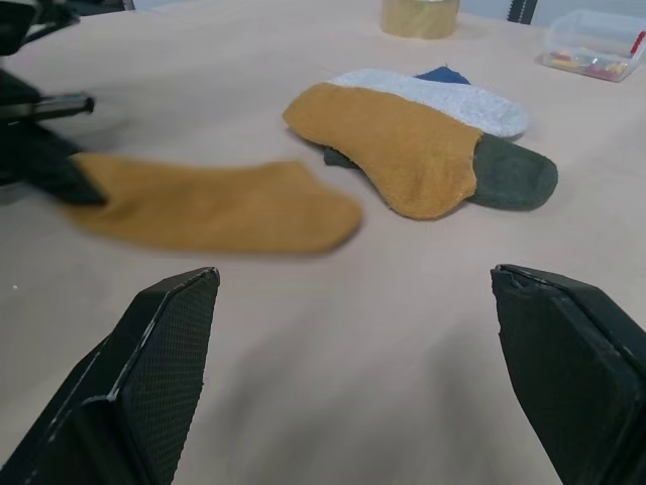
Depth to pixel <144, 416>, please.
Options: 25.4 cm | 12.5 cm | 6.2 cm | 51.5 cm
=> 6.2 cm
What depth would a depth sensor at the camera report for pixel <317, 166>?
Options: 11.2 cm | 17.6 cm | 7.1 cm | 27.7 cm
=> 27.7 cm
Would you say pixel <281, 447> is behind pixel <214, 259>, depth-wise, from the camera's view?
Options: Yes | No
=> No
